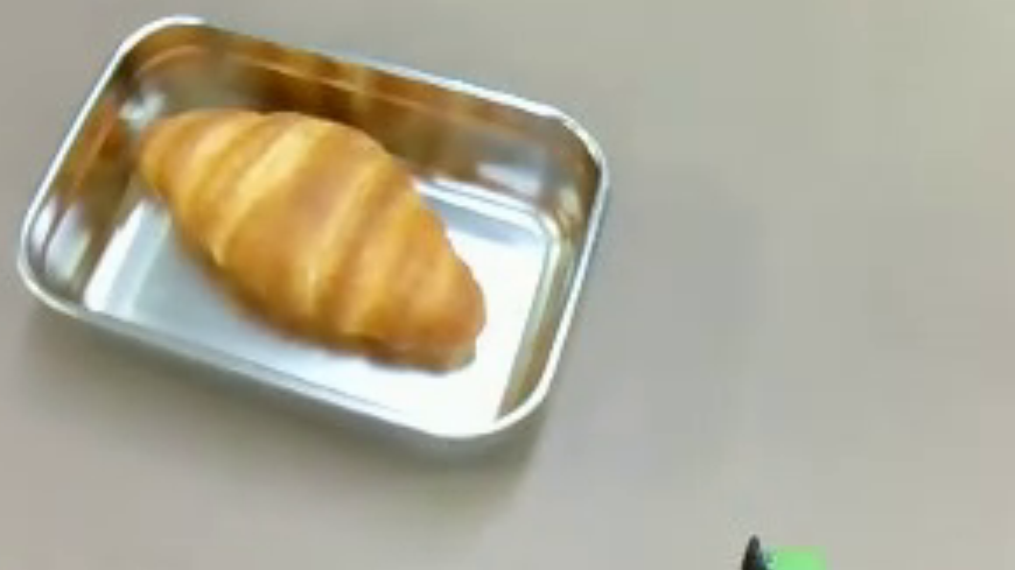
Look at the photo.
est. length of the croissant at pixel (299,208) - 130 mm.
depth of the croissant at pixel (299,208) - 434 mm.
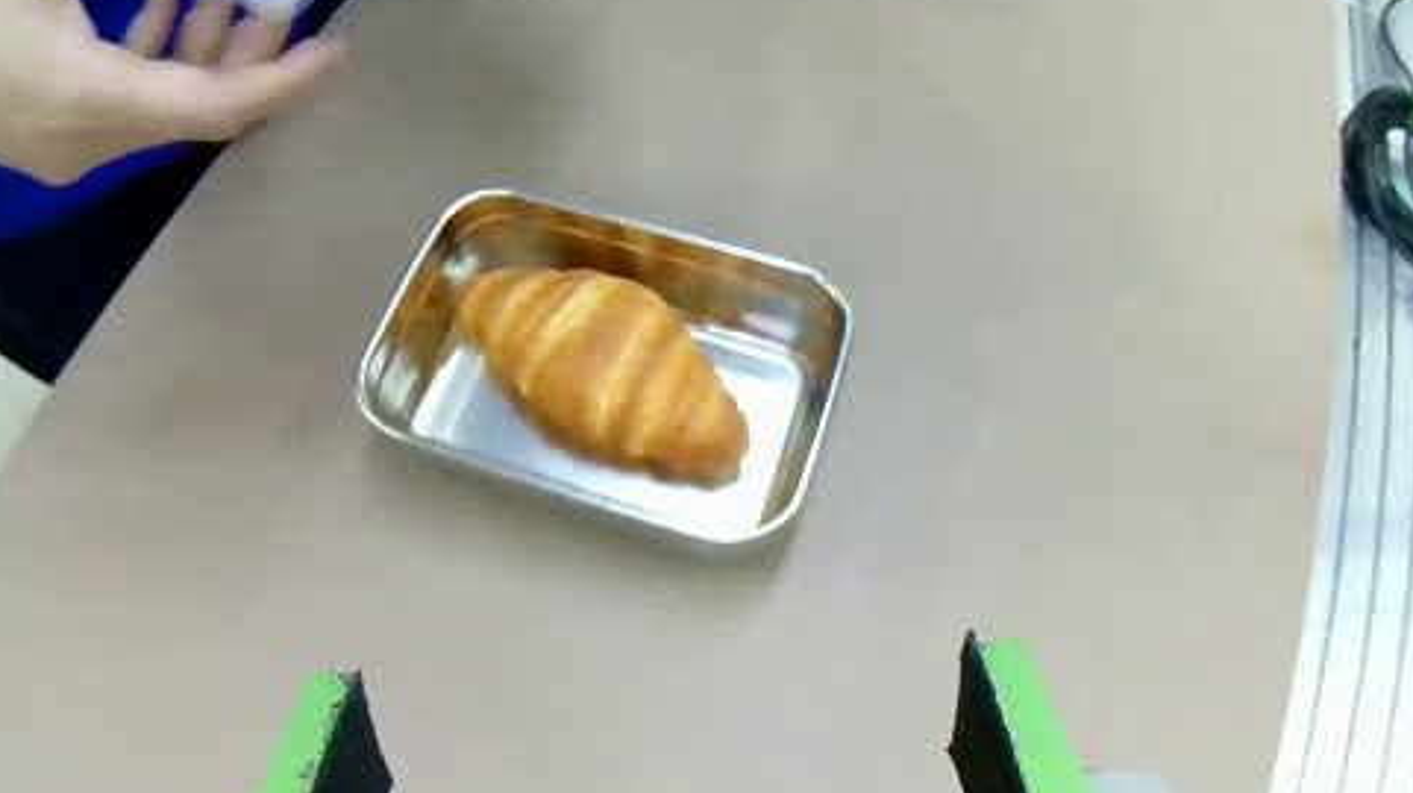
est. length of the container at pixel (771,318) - 191 mm.
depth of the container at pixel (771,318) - 470 mm.
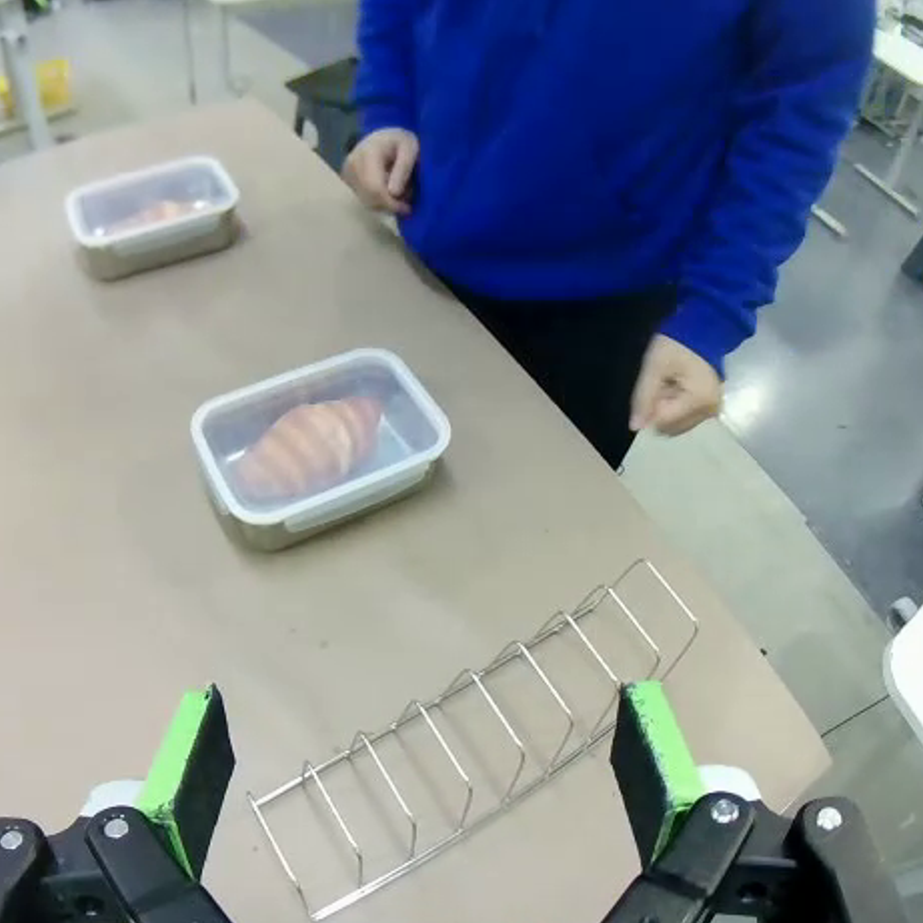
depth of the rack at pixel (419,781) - 466 mm.
